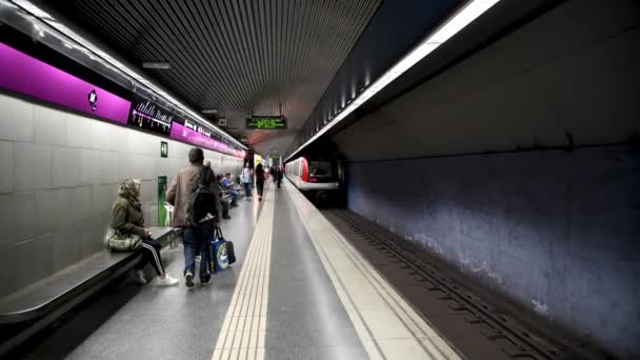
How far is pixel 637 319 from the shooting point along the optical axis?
9.89 feet

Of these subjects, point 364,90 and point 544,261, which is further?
point 364,90

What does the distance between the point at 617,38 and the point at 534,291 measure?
318 cm

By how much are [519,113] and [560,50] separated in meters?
1.24

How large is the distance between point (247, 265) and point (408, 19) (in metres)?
3.74

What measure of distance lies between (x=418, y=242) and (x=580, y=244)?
4813 millimetres

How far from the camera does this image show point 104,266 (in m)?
3.28

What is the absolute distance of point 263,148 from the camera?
3219 centimetres

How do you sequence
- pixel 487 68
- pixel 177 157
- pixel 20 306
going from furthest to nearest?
pixel 177 157 > pixel 487 68 > pixel 20 306

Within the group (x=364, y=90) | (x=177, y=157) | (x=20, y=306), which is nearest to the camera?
(x=20, y=306)

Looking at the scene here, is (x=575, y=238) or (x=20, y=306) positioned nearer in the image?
(x=20, y=306)

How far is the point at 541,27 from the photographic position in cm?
302

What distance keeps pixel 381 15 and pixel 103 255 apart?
14.8 feet

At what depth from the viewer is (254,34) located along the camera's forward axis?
4.87 m

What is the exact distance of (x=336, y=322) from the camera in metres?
2.81

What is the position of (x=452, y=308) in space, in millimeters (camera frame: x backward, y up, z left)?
(-4648, -1843, -1888)

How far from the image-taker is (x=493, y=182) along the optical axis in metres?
5.37

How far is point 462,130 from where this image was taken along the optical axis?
5758 millimetres

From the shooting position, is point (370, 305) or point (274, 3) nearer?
point (370, 305)

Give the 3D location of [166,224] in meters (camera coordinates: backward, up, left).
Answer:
(-5.80, -0.80, 2.73)

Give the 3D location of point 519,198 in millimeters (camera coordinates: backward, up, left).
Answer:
(-4711, -267, -2889)

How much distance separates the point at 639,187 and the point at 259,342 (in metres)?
3.71

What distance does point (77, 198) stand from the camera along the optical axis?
392 centimetres
